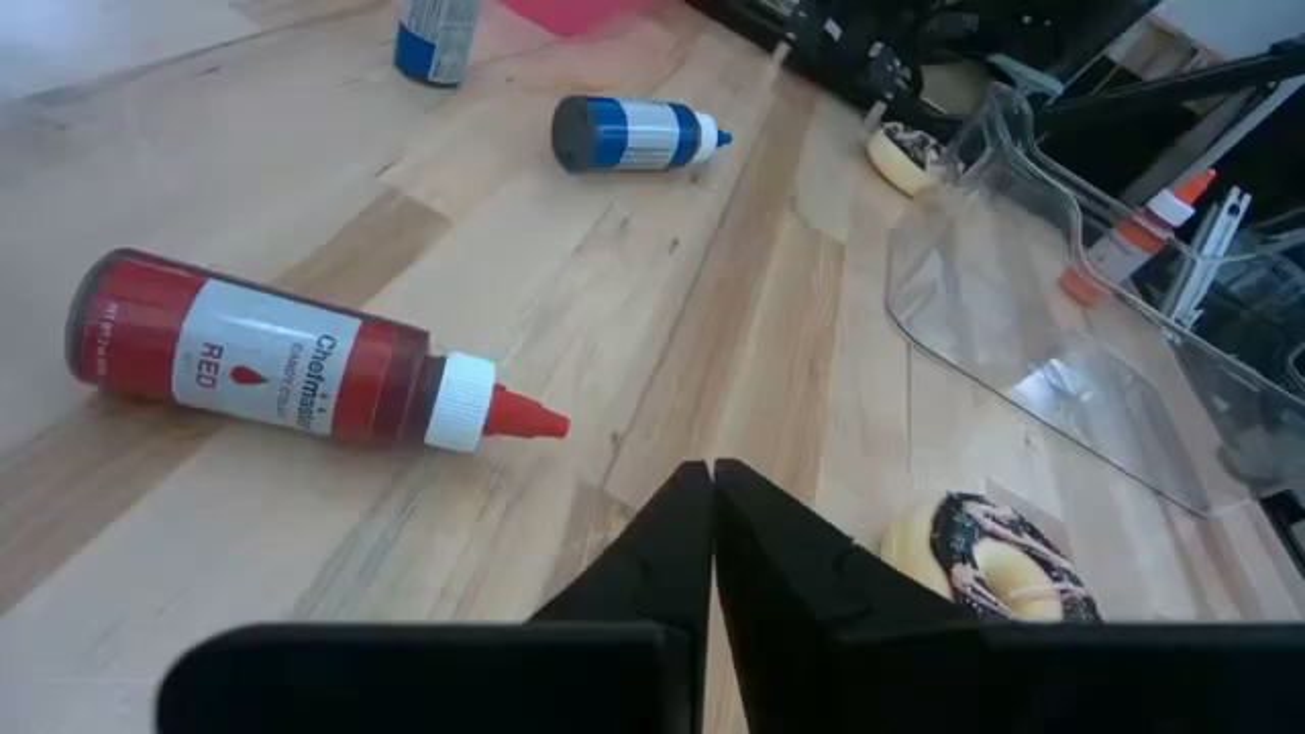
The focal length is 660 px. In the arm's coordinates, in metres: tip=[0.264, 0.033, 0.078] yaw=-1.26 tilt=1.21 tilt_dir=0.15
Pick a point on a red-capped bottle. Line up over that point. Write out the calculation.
Red-capped bottle: pixel (192, 337)
Going straight down, the gripper lands at: (552, 692)
Offset right in the image ≈ -0.106 m
Offset up in the image ≈ 0.051 m
Image right, in the arm's axes = (cos(yaw), sin(yaw)) = (cos(-1.26), sin(-1.26)) = (0.306, -0.952)
Image up, in the arm's axes = (-sin(yaw), cos(yaw)) = (0.952, 0.306)
Move = offset right × image right + offset up × image up = -0.106 × (0.306, -0.952) + 0.051 × (0.952, 0.306) = (0.016, 0.117) m
Target = tip + move = (0.264, 0.033) + (0.016, 0.117) = (0.280, 0.150) m
Distance to move = √(0.016² + 0.117²) = 0.118 m
Lined up before moving (within 0.02 m)? 0.118 ≥ 0.02, so no
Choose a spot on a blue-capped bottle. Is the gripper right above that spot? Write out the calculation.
Blue-capped bottle: pixel (614, 133)
Going straight down, the gripper lands at: (552, 692)
Offset right in the image ≈ -0.012 m (as if seen from straight overhead; perspective puts the point's pixel right of the landing spot)
Offset up in the image ≈ 0.248 m
Image right, in the arm's axes = (cos(yaw), sin(yaw)) = (cos(-1.26), sin(-1.26)) = (0.306, -0.952)
Image up, in the arm's axes = (-sin(yaw), cos(yaw)) = (0.952, 0.306)
Move = offset right × image right + offset up × image up = -0.012 × (0.306, -0.952) + 0.248 × (0.952, 0.306) = (0.232, 0.087) m
Target = tip + move = (0.264, 0.033) + (0.232, 0.087) = (0.496, 0.120) m
Distance to move = √(0.232² + 0.087²) = 0.248 m
Lined up (within 0.02 m)? 0.248 ≥ 0.02, so no
